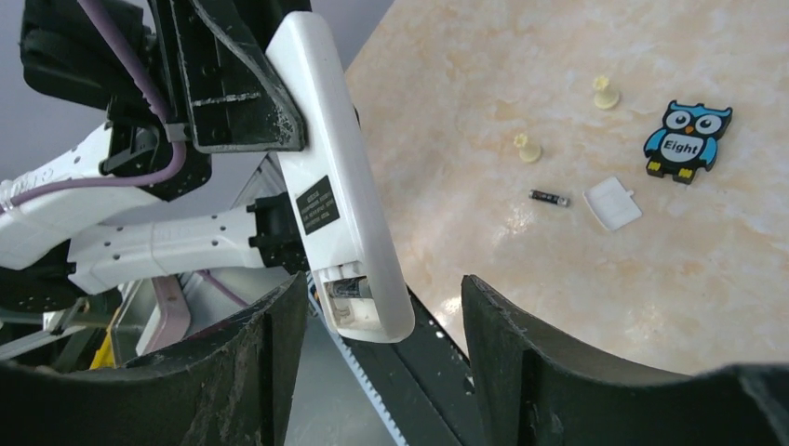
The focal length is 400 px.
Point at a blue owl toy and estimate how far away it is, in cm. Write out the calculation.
Pixel: (680, 148)
Edges: (672, 175), (698, 104)
Span in pixels = sqrt((698 - 672)**2 + (175 - 104)**2) = 76 px
Actual span ~ 6.8 cm
Distance from the camera = focal length * actual span / span in pixels = 400 * 6.8 / 76 = 35.8 cm
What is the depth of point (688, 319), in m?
0.335
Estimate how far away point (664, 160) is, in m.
0.359
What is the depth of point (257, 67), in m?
0.159
